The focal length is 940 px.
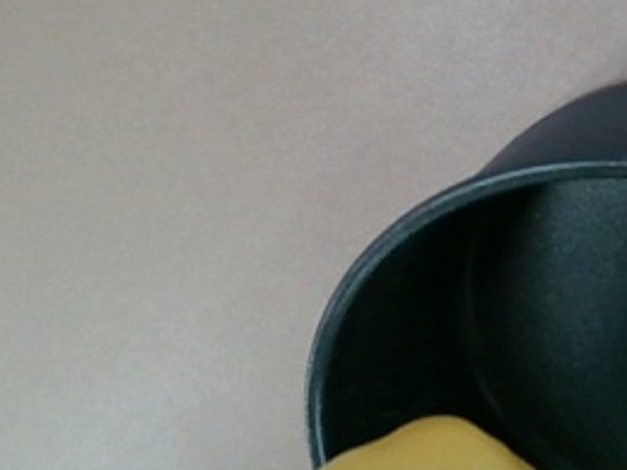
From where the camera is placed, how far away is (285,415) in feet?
1.209

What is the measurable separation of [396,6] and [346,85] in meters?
0.032

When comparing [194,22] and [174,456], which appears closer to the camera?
[194,22]

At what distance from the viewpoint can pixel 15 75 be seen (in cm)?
37.0

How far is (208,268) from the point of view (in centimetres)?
35.9

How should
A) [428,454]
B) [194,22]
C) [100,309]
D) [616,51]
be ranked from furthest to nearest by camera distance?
[100,309]
[194,22]
[616,51]
[428,454]

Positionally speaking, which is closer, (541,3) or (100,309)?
(541,3)

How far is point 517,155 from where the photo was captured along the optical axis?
0.201 meters

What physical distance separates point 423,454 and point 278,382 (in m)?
0.219

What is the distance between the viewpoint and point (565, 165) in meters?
0.166

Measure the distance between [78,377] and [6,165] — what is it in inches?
3.73

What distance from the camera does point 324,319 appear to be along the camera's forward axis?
216 millimetres

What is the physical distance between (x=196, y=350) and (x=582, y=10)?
206 millimetres

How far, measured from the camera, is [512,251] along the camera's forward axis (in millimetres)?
269

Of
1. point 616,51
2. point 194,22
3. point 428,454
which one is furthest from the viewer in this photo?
point 194,22

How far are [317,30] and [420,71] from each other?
3.7 cm

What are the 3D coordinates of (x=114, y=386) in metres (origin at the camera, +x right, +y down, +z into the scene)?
(-0.080, 0.062, 0.413)

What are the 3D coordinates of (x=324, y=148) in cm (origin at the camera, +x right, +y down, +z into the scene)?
(0.4, -2.9, 31.0)

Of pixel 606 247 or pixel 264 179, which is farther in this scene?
pixel 264 179

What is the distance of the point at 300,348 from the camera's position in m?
0.351

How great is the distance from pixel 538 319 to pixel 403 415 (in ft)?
0.163

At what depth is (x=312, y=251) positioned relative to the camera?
12.98 inches

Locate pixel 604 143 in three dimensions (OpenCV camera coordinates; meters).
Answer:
(0.057, -0.018, 0.177)
